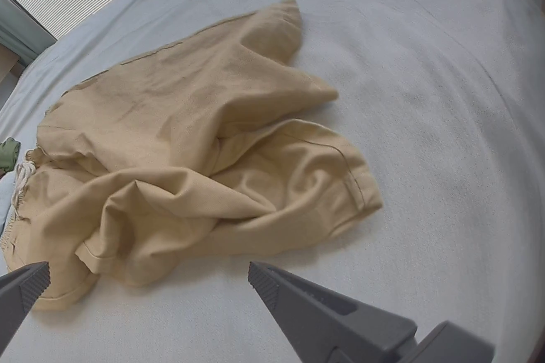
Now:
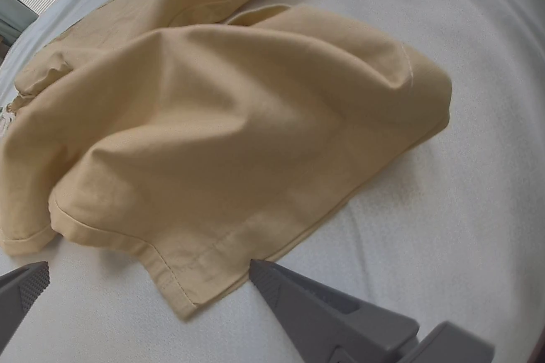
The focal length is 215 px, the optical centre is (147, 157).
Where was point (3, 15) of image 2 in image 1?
[21, 36]
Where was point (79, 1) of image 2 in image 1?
[101, 43]
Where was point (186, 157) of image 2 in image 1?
moved
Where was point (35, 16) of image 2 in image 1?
[53, 40]
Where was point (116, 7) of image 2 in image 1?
[142, 71]
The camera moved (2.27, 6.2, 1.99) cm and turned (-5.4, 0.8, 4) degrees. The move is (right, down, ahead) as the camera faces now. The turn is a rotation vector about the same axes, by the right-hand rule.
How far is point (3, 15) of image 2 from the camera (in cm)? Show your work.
Match in image 1: (21, 36)
Lens distortion: too large to triangulate
Depth by eye ≈ 94.7 cm
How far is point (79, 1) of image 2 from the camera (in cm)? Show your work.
Match in image 1: (101, 43)
Lens distortion: too large to triangulate
Depth by eye ≈ 45.5 cm
